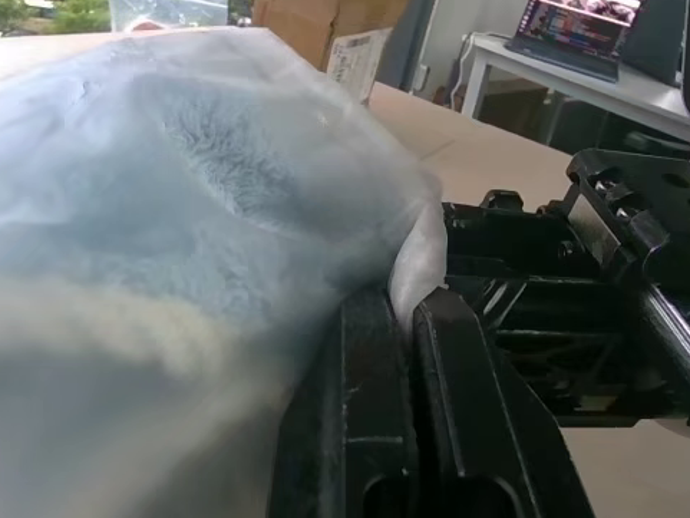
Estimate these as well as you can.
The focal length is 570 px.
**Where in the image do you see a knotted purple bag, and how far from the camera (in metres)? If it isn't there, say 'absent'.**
absent

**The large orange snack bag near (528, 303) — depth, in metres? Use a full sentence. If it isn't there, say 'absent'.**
absent

